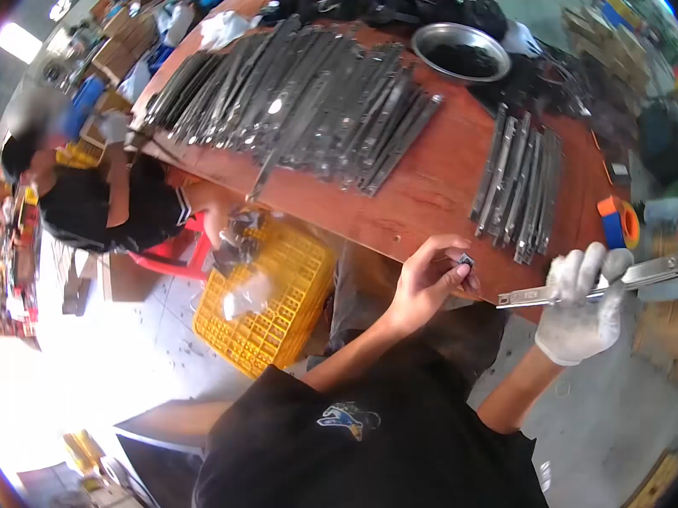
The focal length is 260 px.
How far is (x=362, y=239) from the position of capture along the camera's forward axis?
500mm

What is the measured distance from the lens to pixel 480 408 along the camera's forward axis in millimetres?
294

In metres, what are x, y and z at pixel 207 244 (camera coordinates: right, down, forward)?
(-0.635, -0.043, 1.146)

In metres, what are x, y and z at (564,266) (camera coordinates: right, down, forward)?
(0.195, 0.012, 0.164)

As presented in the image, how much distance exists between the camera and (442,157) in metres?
0.471

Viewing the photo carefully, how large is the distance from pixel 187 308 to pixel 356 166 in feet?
4.365

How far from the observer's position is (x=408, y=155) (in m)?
0.485

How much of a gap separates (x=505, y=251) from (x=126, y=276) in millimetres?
3242

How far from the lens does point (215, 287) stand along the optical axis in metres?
0.944

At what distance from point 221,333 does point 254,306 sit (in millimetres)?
226

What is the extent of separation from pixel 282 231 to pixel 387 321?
0.686 m

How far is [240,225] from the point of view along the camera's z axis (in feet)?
2.964

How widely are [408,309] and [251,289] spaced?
0.704 metres

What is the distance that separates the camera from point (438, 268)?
30.5 centimetres

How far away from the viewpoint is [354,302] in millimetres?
624

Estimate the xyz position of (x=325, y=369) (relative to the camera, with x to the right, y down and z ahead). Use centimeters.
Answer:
(-2.1, 17.2, 36.0)

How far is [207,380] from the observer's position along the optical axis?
1301mm
